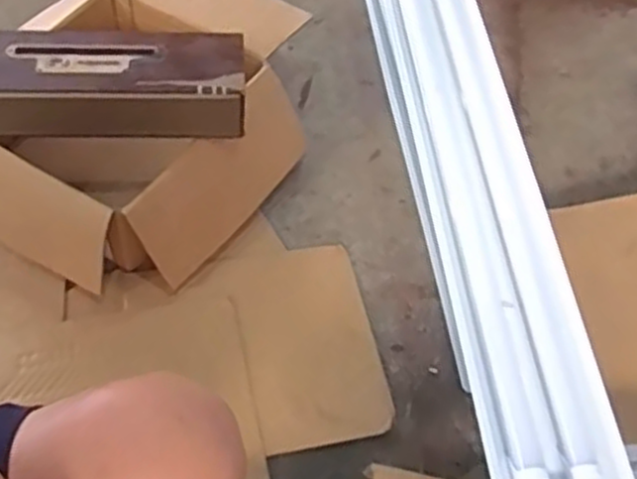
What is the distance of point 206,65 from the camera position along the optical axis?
34.28 inches

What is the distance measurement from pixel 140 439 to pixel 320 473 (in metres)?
0.486

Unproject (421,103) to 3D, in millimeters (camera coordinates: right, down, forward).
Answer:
(131, -173, 956)

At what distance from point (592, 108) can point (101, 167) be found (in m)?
0.770

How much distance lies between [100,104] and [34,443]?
1.763ft

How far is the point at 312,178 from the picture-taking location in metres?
1.068

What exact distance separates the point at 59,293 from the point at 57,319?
1.48 inches

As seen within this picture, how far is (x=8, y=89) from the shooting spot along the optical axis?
0.831 meters

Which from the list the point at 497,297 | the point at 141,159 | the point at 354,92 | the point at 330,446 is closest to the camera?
the point at 497,297

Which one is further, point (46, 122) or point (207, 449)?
point (46, 122)

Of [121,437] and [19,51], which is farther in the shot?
[19,51]

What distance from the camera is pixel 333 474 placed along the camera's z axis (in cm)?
84.9

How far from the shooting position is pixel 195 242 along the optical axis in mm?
937

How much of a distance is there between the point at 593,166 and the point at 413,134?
34.9 cm

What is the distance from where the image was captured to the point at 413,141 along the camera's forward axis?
929 millimetres

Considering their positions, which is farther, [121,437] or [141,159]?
[141,159]

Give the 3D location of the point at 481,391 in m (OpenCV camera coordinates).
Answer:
(0.153, 0.142, 0.726)

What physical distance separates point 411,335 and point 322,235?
17.7 centimetres

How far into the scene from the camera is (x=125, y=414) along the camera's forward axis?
40.3cm

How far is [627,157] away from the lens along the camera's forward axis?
1151 millimetres

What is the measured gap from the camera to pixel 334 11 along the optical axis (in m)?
1.243

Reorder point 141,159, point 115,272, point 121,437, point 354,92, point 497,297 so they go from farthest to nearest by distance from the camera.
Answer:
point 354,92
point 141,159
point 115,272
point 497,297
point 121,437

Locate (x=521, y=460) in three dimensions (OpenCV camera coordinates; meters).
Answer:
(0.176, 0.191, 0.674)
